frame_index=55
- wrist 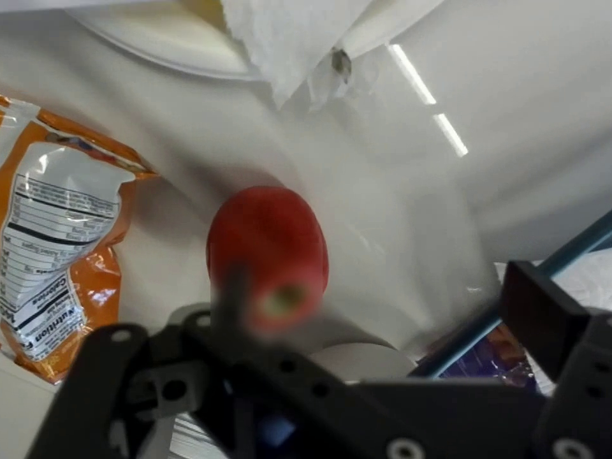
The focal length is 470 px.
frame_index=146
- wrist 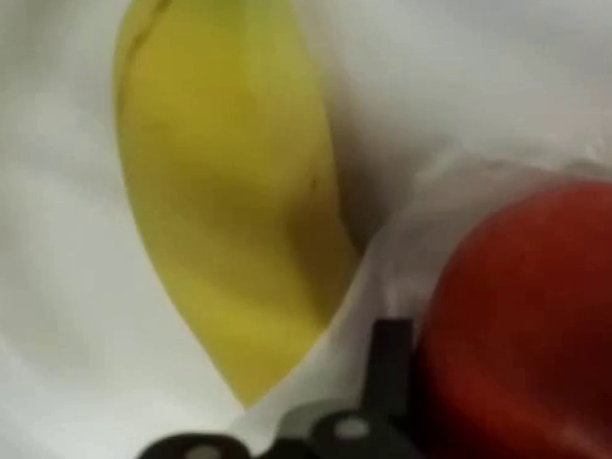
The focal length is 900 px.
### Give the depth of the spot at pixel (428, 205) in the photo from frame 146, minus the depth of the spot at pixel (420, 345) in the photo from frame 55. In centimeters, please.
-22.5 cm

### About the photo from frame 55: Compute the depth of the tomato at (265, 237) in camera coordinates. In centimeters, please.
Around 23.7 cm

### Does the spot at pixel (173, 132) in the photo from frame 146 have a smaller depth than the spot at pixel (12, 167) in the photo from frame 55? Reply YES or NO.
YES

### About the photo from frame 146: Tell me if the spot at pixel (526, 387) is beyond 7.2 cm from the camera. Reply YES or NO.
YES

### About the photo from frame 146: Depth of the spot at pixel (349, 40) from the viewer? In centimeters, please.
Around 15.1 cm

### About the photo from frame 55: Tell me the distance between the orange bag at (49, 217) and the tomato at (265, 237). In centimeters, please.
Around 10.3 cm

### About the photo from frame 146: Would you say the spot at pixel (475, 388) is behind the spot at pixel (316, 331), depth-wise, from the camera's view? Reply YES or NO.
NO

